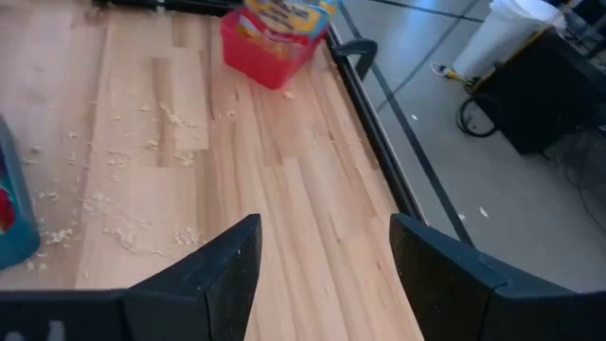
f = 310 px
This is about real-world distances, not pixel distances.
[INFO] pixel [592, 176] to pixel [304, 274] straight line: 277.1 cm
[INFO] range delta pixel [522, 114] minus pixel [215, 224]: 164.5 cm
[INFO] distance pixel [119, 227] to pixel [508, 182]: 219.5 cm
